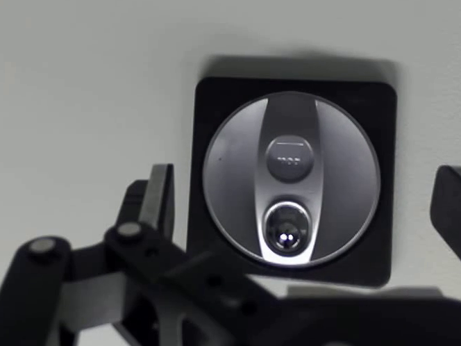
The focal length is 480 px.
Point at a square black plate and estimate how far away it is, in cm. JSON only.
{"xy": [376, 99], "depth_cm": 21.4}
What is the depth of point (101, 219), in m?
0.244
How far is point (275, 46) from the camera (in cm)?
22.8
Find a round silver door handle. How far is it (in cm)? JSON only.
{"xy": [291, 178], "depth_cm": 20.4}
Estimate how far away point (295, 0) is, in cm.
22.6
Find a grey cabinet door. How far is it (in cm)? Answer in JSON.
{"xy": [14, 46], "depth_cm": 24.6}
